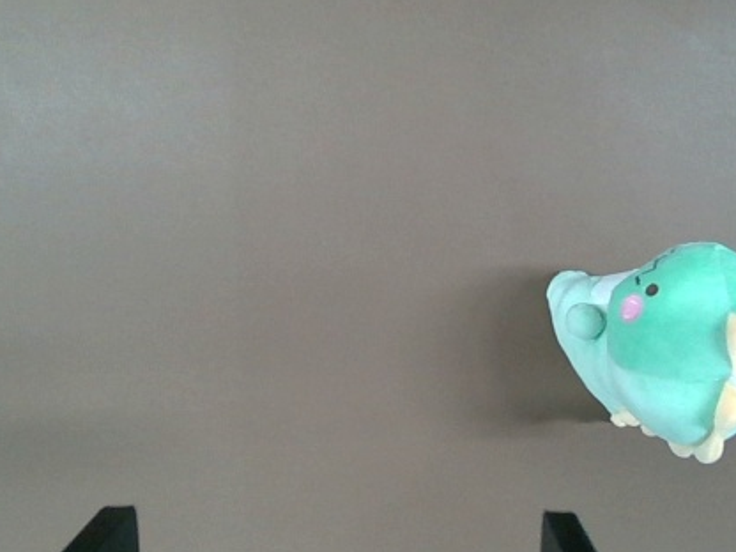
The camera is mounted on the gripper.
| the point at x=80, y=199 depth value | 0.554 m |
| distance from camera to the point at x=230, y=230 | 0.556 m |
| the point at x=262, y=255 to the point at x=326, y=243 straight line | 0.053 m |
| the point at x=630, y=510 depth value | 0.583 m |
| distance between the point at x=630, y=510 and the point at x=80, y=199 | 0.530 m |
